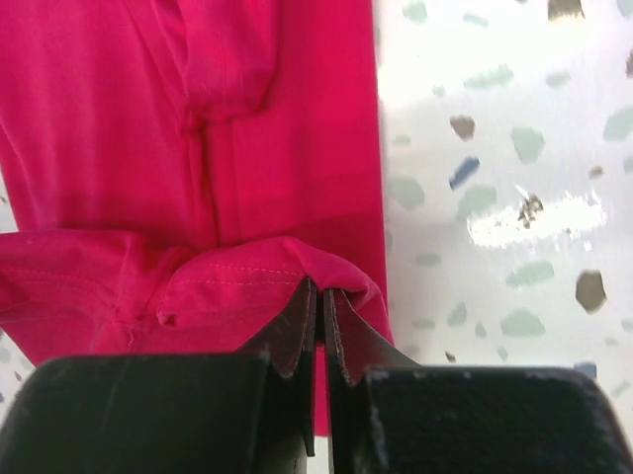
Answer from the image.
Looking through the camera, the spot at pixel <98, 199> is about 20.8 cm away.
Looking through the camera, the spot at pixel <591, 299> is about 17.8 cm away.
Looking through the camera, the spot at pixel <304, 145> is about 17.8 cm away.
Looking through the camera, the spot at pixel <423, 137> is about 17.3 cm away.
